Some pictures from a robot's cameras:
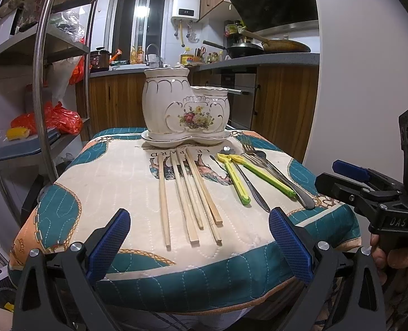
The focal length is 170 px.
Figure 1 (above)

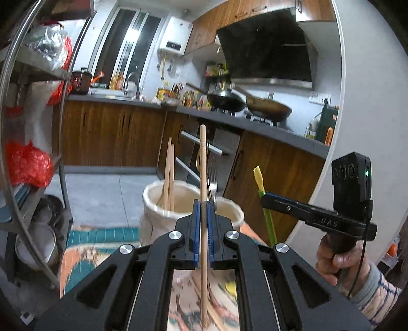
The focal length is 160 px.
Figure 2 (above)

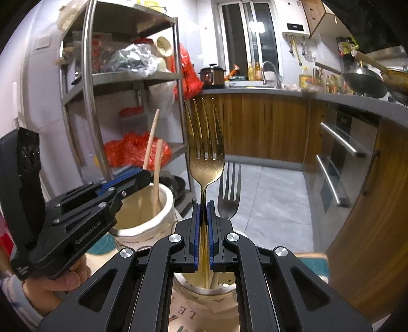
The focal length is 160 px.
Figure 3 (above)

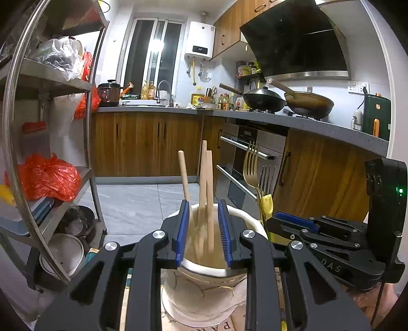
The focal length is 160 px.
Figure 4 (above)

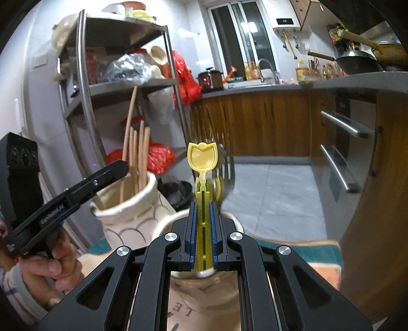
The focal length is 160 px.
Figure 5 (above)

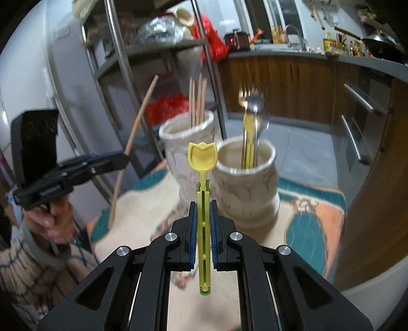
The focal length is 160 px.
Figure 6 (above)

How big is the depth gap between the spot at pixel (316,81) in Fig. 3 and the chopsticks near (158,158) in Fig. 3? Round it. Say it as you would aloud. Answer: one hundred three centimetres
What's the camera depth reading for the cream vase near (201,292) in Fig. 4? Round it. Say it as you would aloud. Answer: nine centimetres
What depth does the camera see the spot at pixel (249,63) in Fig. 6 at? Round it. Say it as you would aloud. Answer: one hundred twenty-five centimetres
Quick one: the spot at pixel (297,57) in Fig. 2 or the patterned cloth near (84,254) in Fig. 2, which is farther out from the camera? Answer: the spot at pixel (297,57) in Fig. 2
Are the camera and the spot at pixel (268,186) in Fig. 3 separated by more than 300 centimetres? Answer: nope
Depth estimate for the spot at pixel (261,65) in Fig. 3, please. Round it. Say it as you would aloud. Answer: one hundred sixty-three centimetres
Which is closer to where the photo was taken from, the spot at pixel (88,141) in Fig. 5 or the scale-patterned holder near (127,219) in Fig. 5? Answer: the scale-patterned holder near (127,219) in Fig. 5
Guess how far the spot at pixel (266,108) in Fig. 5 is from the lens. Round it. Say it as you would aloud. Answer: one hundred thirty centimetres
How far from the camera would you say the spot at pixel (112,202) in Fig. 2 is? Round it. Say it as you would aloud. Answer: one hundred ten centimetres
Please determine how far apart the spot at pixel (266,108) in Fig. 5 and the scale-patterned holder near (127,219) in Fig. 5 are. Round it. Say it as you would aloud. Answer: one hundred forty-seven centimetres
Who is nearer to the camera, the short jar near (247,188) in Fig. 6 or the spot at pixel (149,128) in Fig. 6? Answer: the short jar near (247,188) in Fig. 6
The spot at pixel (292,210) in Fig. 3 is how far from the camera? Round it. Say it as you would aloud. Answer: ninety-eight centimetres
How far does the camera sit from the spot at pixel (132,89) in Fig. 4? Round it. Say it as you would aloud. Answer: one hundred seventy-eight centimetres
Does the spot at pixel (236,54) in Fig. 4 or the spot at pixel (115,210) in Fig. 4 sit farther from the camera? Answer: the spot at pixel (236,54) in Fig. 4
